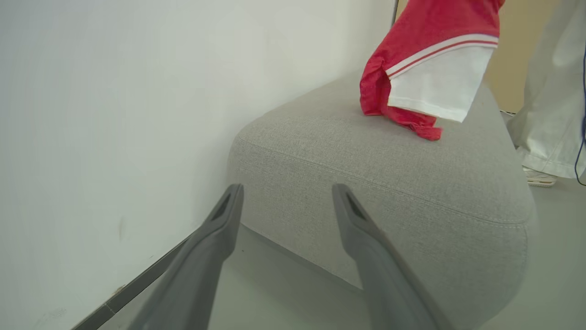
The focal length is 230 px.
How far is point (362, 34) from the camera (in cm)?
109.5
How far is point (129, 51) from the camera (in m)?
0.35
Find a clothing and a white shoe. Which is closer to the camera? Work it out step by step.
Clothing: pixel (428, 61), depth ≈ 33.0 cm
White shoe: pixel (540, 179), depth ≈ 81.0 cm
Compare the depths: 33.0 < 81.0
Closer: clothing
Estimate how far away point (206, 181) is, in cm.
57.6
